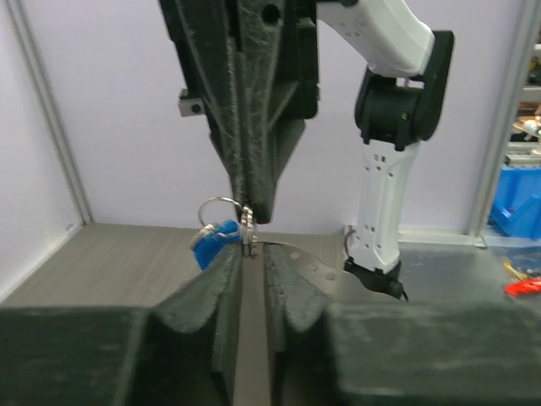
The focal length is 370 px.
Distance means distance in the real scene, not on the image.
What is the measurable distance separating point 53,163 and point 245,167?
95.4cm

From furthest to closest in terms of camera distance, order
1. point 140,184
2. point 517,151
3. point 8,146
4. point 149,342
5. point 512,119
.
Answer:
1. point 517,151
2. point 140,184
3. point 8,146
4. point 512,119
5. point 149,342

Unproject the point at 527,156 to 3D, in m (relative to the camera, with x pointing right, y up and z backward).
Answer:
(0.819, 0.147, -1.188)

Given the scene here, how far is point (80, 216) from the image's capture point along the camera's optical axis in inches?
39.78

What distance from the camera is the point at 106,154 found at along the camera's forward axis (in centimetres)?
92.5

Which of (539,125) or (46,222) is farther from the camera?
(539,125)

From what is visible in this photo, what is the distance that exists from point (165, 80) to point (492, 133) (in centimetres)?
69.8

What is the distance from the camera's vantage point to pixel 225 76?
0.476ft

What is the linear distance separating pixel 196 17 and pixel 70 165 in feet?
3.093

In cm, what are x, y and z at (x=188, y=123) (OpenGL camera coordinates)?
(-19.2, 18.5, -85.2)

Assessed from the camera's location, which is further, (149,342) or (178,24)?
(178,24)

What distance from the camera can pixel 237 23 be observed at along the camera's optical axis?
0.147m

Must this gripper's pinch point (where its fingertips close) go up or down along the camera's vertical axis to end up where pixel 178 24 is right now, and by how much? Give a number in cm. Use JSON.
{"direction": "up", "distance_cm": 10.0}

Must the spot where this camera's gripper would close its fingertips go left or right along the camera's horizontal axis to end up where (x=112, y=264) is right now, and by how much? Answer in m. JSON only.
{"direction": "left", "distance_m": 0.363}

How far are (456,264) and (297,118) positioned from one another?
2.351ft

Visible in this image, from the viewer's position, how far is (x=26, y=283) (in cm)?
78.5

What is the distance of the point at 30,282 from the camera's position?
0.792 m

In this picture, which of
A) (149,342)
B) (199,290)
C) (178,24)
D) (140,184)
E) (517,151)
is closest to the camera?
(149,342)

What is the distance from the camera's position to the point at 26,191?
2.734 feet

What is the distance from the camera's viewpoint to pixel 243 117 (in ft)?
0.469

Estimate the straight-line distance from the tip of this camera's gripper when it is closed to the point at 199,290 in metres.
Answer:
0.058

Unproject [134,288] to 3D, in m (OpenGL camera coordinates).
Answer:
(-0.287, -0.181, -0.759)

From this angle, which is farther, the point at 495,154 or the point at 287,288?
the point at 495,154

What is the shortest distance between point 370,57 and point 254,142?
0.316m

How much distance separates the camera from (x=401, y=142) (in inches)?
17.92

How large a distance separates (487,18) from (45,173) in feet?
3.318

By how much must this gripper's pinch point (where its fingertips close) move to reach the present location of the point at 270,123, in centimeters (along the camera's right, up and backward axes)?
(0.8, 5.2, -0.3)
